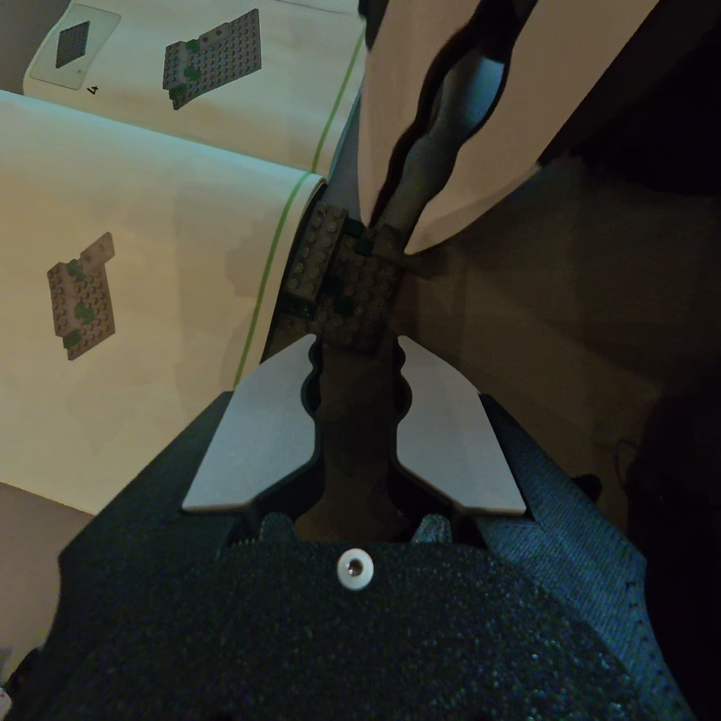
Prompt: Depth-wise, which is further back, the open instruction booklet near <136, 234> or the spot at <408, 355>? Reply in plain English.
Response: It's the open instruction booklet near <136, 234>.

Prompt: The spot at <197, 447> closer than 16 cm to the lens?
Response: yes

Prompt: For this image, determine the depth of the brown worktop near <527, 331>. Reply in plain English.
Response: The brown worktop near <527, 331> sits about 15 cm away.

Prompt: Determine whether the grey lego base plate near <362, 296> is positioned at a distance of less than 10 cm from the camera.
Response: no

